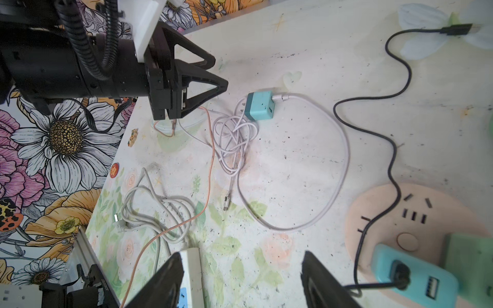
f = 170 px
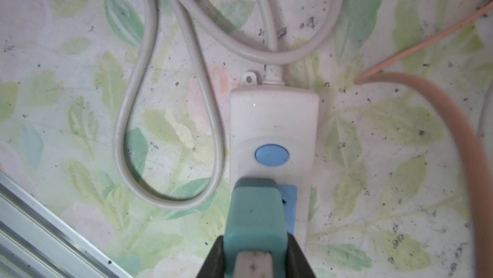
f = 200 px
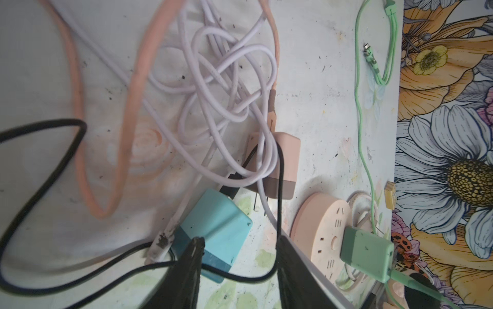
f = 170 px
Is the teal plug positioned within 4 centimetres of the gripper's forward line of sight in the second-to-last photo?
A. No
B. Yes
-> B
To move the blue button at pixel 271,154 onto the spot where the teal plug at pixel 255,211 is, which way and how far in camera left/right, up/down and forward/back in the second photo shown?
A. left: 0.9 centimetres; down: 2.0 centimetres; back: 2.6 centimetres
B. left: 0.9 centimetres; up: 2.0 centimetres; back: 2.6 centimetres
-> A
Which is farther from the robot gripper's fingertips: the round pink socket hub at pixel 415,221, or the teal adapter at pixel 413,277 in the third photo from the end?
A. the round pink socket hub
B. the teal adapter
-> A
